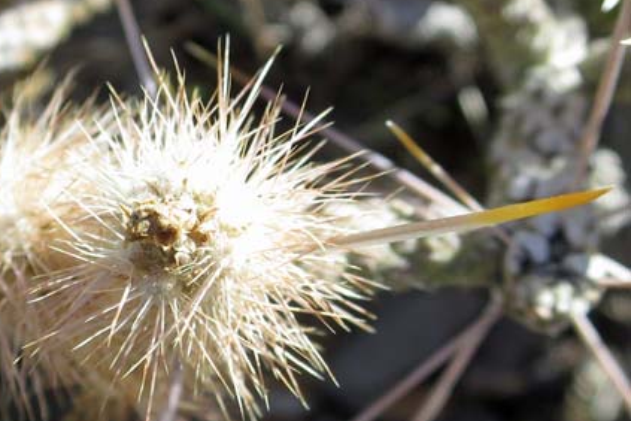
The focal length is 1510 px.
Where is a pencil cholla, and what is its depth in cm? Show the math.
Pixel: (203, 248)
Opposite edges: (146, 415), (224, 63)
Apparent span = √((224 - 146)² + (415 - 63)²) = 361 px
Actual span ≈ 2.5 cm
Distance from the camera = focal length · actual span / apparent span = 1510 · 2.5 / 361 = 10.5 cm
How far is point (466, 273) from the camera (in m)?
0.120
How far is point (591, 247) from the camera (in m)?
0.120
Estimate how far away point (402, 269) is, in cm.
11.8
